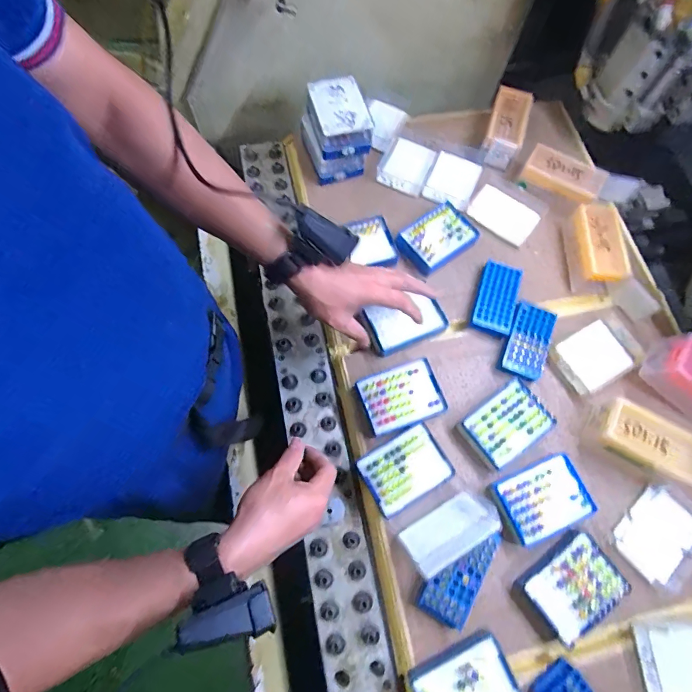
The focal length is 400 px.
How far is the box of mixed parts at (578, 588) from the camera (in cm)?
47.6
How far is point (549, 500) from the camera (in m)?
0.497
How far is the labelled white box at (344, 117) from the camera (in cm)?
62.5
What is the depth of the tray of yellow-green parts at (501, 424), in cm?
54.2
